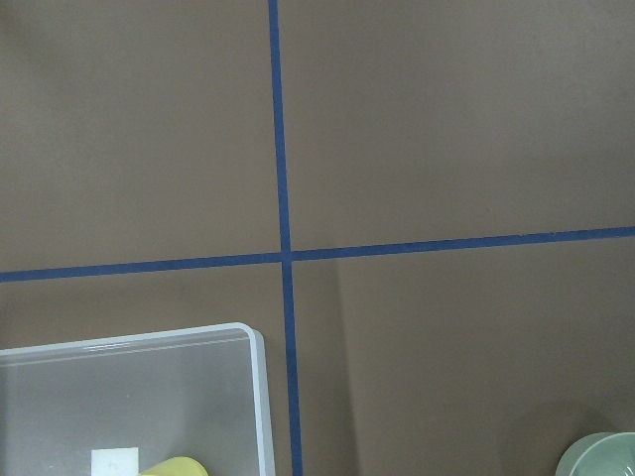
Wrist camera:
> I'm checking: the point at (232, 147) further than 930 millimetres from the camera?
no
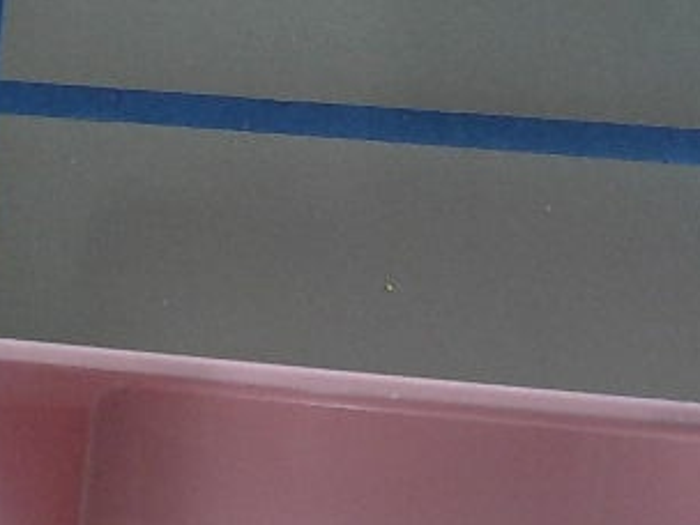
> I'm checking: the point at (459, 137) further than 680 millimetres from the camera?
no
